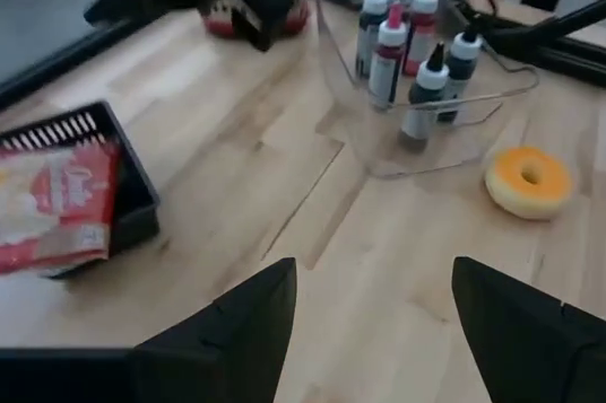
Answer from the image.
(1) how wide is the donut, more than 0.044 m?
A) Yes B) No
Solution: A)
(2) What distance separates the basket at x=86, y=124 from the camera?
A) 0.668 m B) 0.357 m
Solution: B)
